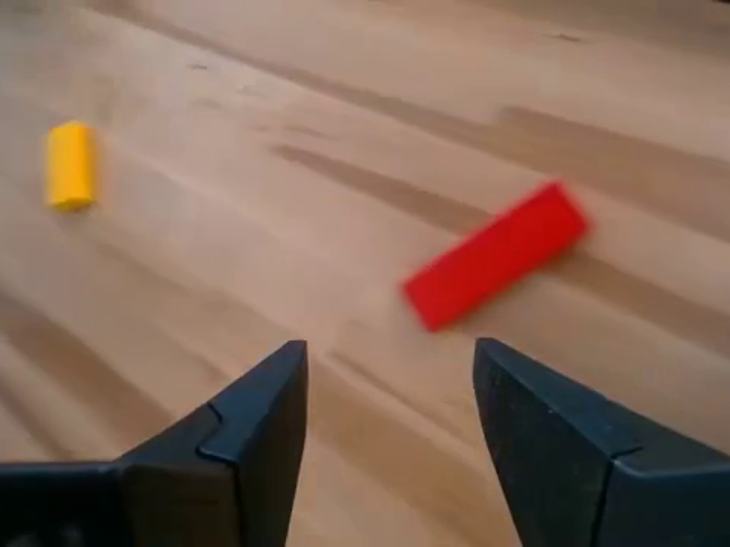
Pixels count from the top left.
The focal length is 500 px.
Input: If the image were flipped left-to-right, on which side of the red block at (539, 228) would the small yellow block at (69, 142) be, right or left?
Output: right
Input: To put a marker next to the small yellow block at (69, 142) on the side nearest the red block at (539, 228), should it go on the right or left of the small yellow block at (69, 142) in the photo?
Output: right
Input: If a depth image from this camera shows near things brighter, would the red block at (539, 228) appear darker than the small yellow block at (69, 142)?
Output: no
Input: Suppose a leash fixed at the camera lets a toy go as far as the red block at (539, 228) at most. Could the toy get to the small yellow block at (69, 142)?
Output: no
